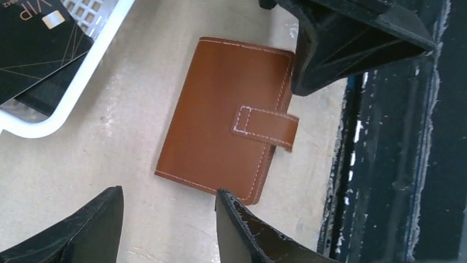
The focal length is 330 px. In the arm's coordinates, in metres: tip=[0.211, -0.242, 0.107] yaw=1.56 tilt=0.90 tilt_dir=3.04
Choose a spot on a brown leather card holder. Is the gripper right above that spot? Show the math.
Brown leather card holder: pixel (232, 122)
Spot straight below the gripper: (157, 180)
Offset right in the picture ≈ 0.047 m
Offset up in the picture ≈ 0.041 m
Picture right, in the arm's axes = (cos(yaw), sin(yaw)) = (cos(1.56), sin(1.56)) = (0.011, 1.000)
Picture up, in the arm's axes = (-sin(yaw), cos(yaw)) = (-1.000, 0.011)
Move = offset right × picture right + offset up × picture up = 0.047 × (0.011, 1.000) + 0.041 × (-1.000, 0.011) = (-0.040, 0.047) m
Target = tip + move = (0.211, -0.242) + (-0.040, 0.047) = (0.171, -0.195) m
Distance to move = √((-0.040)² + 0.047²) = 0.062 m
Lined up (within 0.02 m)? 0.062 ≥ 0.02, so no
